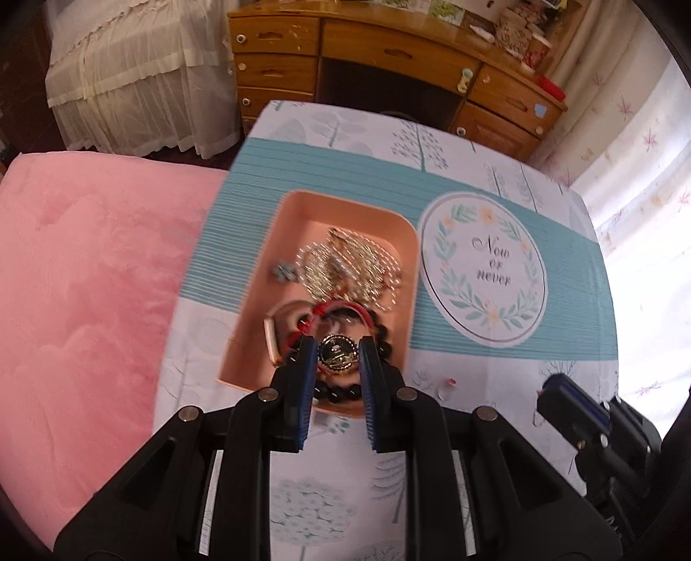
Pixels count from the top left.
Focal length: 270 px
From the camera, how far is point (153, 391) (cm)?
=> 29.4
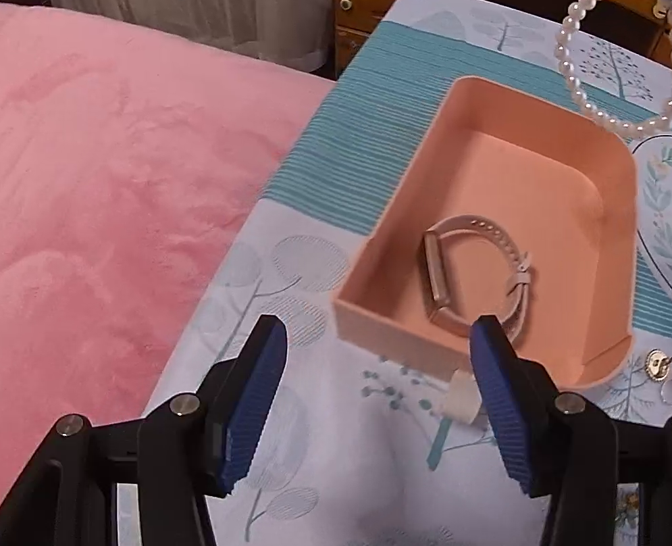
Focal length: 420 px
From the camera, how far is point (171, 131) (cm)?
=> 45.6
